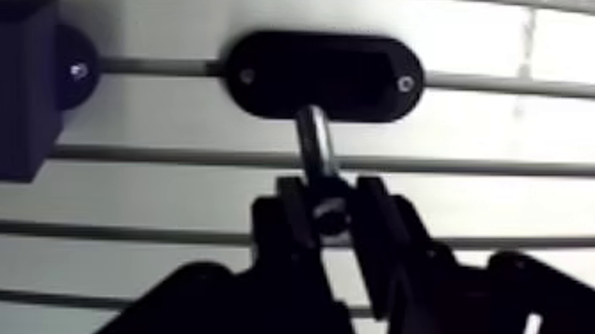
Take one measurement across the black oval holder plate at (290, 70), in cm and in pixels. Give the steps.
Real size ≈ 10.4 cm
Edges: (224, 72), (423, 80)
Size in pixels = √((423 − 224)² + (80 − 72)²) = 199 px
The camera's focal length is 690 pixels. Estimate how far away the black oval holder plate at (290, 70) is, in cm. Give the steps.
Distance = focal length × real size / size in pixels = 690 × 10.4 / 199 = 36.1 cm
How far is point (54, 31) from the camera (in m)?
0.330
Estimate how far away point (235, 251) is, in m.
0.394
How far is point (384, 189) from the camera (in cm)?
16.8
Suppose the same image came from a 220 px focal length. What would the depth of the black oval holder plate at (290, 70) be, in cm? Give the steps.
Distance = focal length × real size / size in pixels = 220 × 10.4 / 199 = 11.5 cm
